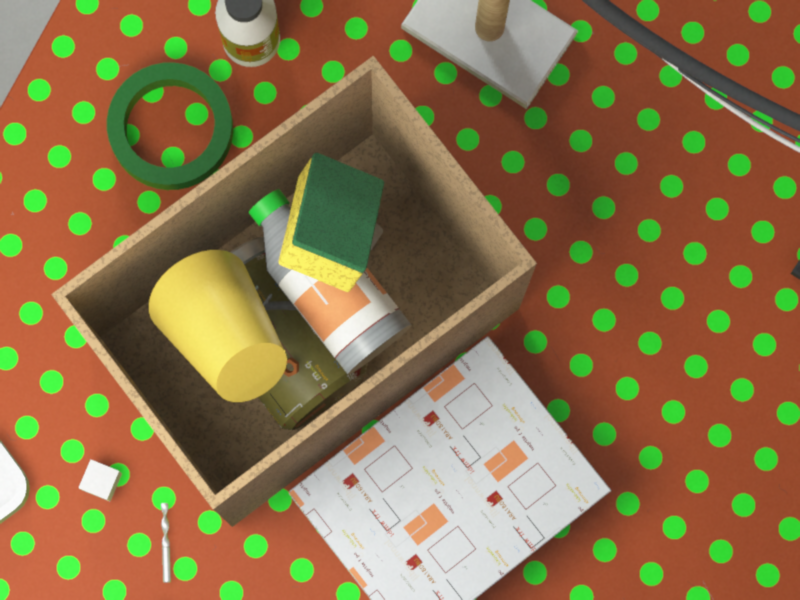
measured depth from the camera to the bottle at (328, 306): 1.75 metres
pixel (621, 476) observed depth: 1.91 metres
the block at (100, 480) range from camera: 1.88 metres
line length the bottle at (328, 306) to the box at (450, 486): 0.20 metres
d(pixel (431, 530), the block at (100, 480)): 0.27 metres
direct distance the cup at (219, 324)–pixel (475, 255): 0.28 metres
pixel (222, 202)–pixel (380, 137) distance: 0.19 metres
